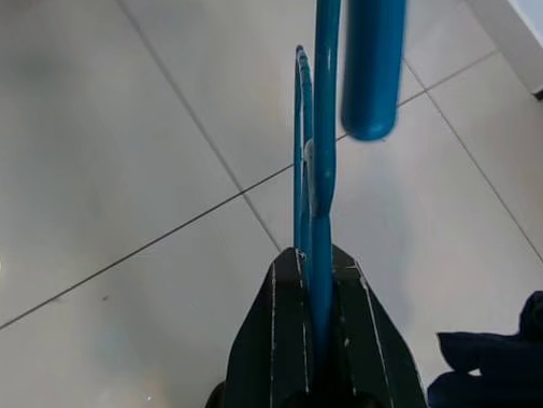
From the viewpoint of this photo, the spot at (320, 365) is three inches away.
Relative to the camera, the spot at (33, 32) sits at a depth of thirty-three inches.
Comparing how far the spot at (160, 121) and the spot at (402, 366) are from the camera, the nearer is the spot at (402, 366).
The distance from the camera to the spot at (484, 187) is forty-two inches.
